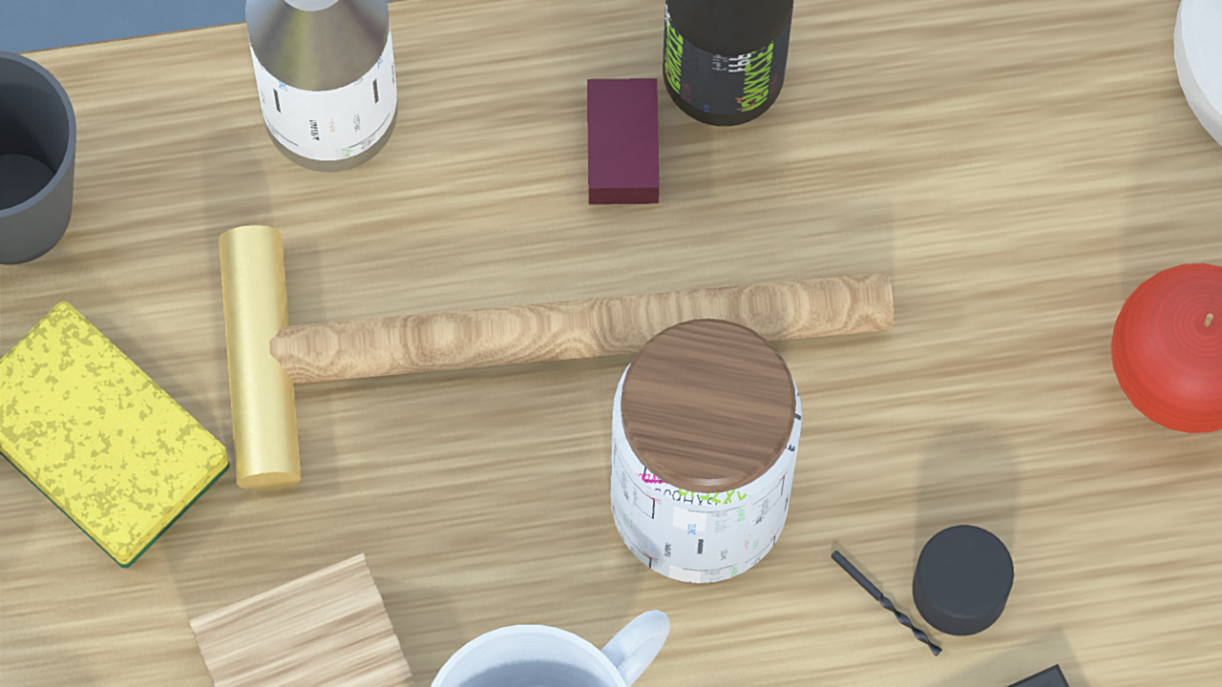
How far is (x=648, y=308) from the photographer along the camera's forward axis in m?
1.964

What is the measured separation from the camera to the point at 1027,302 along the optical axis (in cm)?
199.3

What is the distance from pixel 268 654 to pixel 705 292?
24.4 cm

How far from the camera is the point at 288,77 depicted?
1908 mm

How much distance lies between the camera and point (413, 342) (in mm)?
1959

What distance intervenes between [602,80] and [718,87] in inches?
2.25

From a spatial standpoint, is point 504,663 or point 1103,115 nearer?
point 504,663

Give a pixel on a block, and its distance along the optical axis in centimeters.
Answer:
(622, 141), 199.2 centimeters

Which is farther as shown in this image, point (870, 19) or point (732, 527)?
point (870, 19)

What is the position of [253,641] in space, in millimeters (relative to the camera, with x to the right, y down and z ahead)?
(-147, 123, 1907)

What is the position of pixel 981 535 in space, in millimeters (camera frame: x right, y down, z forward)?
(154, 80, 1928)

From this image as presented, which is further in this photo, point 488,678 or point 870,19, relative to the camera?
point 870,19

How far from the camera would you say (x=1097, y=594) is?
1.953 m

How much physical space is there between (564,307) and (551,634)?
174mm

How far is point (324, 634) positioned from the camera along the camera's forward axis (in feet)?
6.259

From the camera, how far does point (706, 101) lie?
199.1 cm

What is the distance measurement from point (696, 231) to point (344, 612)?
0.235 meters

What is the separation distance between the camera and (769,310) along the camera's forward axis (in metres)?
1.964
